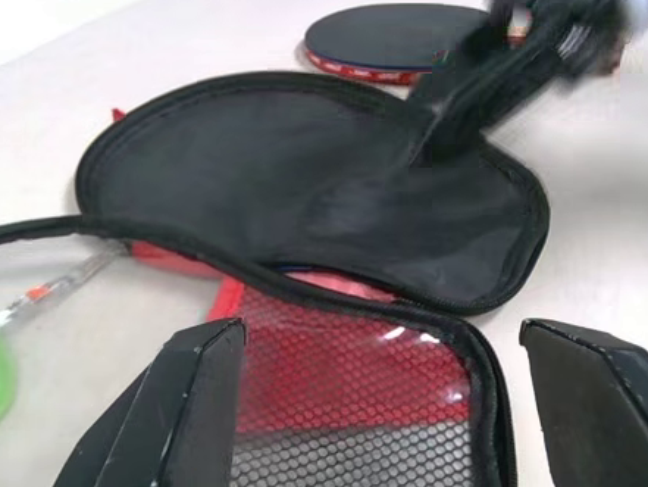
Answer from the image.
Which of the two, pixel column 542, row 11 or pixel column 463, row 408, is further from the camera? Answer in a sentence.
Of pixel column 542, row 11 and pixel column 463, row 408, the camera is farther from pixel column 542, row 11.
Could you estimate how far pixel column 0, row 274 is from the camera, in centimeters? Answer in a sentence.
By my estimate, pixel column 0, row 274 is 26.5 centimeters from the camera.
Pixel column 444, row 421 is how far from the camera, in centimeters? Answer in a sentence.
Seen from the camera, pixel column 444, row 421 lies at a depth of 19.0 centimeters.
